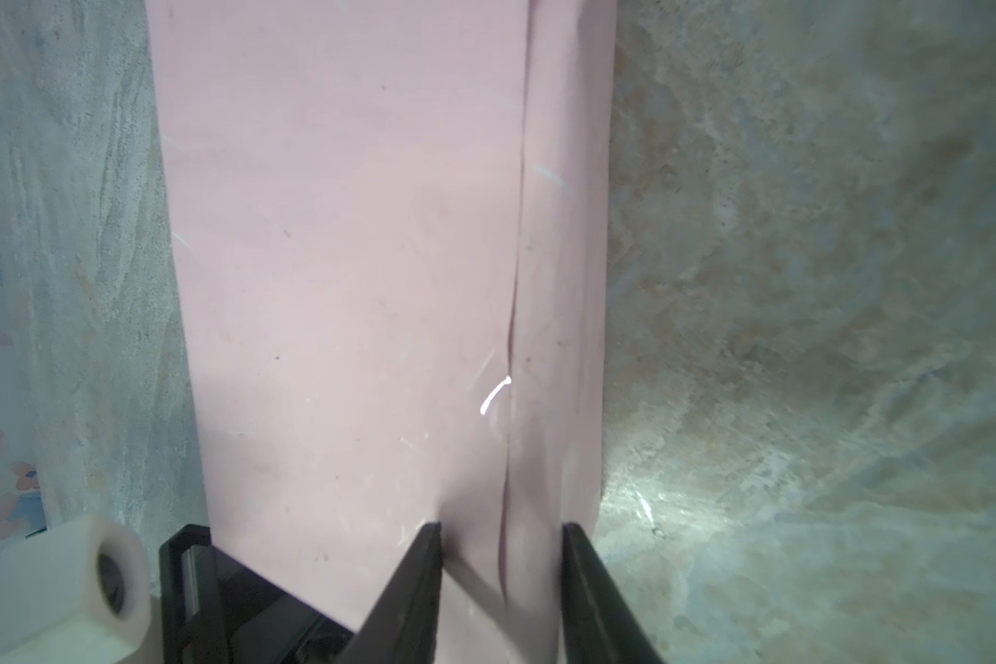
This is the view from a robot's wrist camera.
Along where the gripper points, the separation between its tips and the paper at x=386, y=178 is 3.7cm.
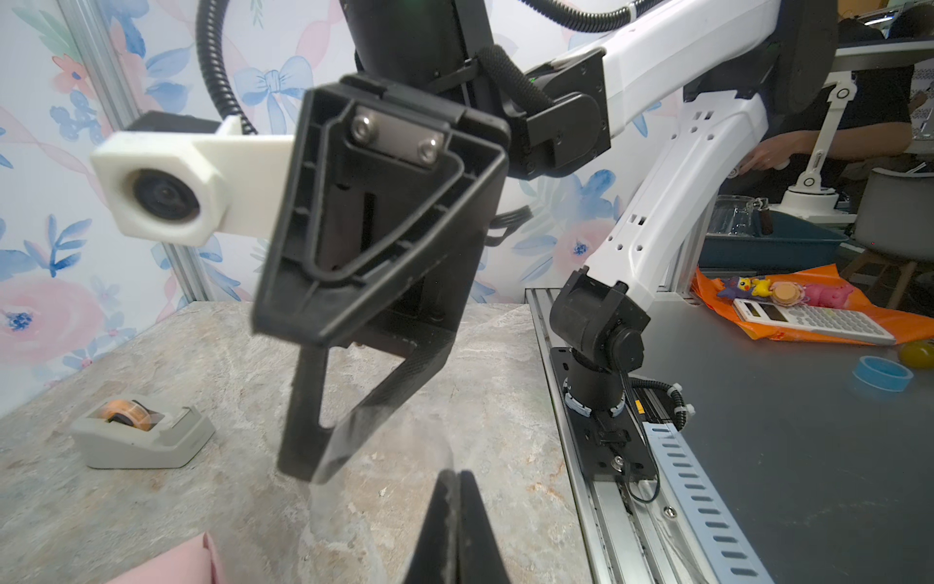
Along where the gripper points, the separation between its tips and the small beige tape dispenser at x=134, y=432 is 19.4cm.
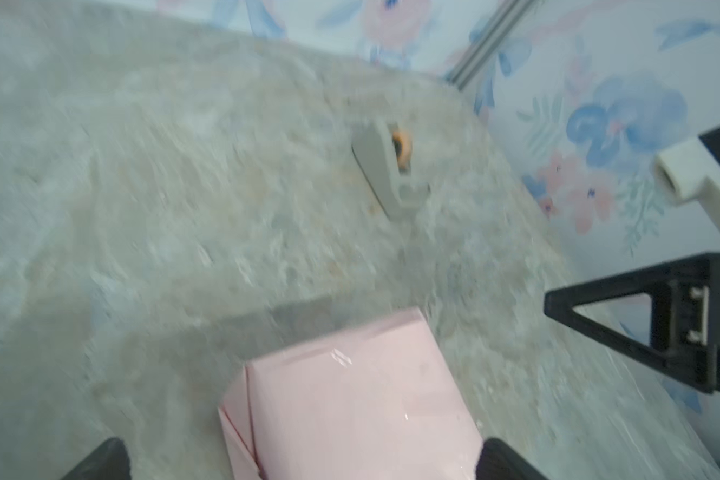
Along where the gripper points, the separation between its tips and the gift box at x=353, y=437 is 7.5cm.
